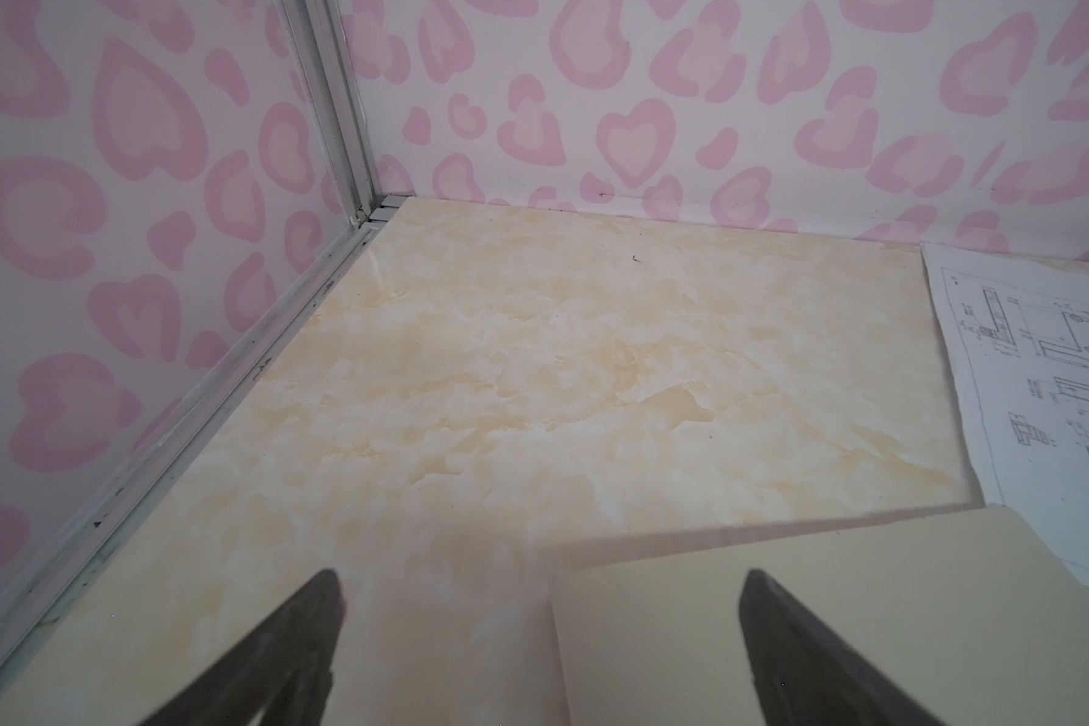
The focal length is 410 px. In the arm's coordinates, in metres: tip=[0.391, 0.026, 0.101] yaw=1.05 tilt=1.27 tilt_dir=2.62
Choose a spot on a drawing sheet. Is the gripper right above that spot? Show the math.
Drawing sheet: at (1023, 408)
Going straight down, the gripper lands at: (532, 687)
Gap right in the image ≈ 0.301 m
Gap up in the image ≈ 0.128 m
Image right, in the arm's axes = (cos(yaw), sin(yaw)) = (cos(1.05), sin(1.05)) = (0.498, 0.867)
Image up, in the arm's axes = (-sin(yaw), cos(yaw)) = (-0.867, 0.498)
Move = gap right · image right + gap up · image up = 0.301 · (0.498, 0.867) + 0.128 · (-0.867, 0.498) = (0.039, 0.325) m
New position = tip + move = (0.391, 0.026) + (0.039, 0.325) = (0.430, 0.351) m
Distance to move = √(0.039² + 0.325²) = 0.327 m
Lined up (within 0.02 m)? 0.327 ≥ 0.02, so no
